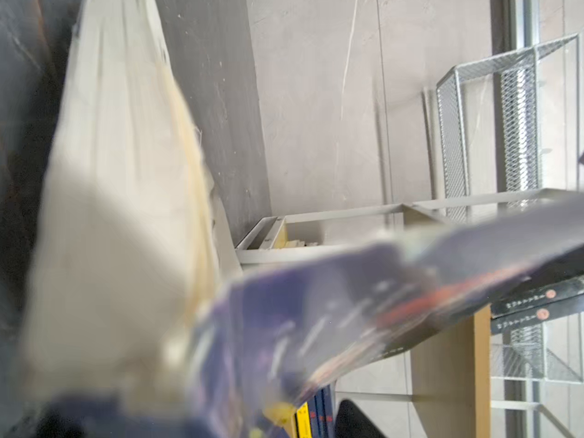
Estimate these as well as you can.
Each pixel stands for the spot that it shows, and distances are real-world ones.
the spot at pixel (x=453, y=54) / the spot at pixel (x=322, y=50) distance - 21.2 centimetres
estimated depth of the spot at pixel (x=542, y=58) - 56.7 centimetres
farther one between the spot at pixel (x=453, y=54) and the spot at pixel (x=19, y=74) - the spot at pixel (x=453, y=54)
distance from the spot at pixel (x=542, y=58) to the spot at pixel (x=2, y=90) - 68.4 centimetres
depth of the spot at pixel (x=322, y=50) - 60.8 centimetres
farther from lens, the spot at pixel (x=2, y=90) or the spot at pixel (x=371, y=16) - the spot at pixel (x=371, y=16)
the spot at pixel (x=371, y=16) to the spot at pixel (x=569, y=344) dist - 63.1 centimetres
